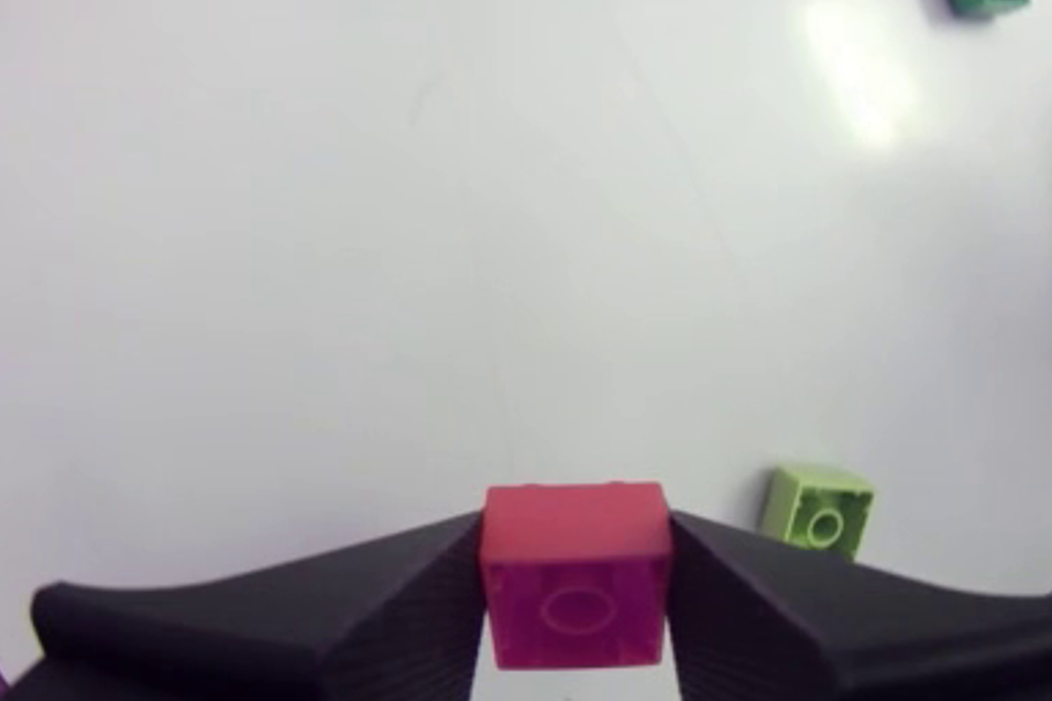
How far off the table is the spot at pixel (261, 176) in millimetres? 0 mm
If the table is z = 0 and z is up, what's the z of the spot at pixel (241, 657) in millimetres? 158 mm
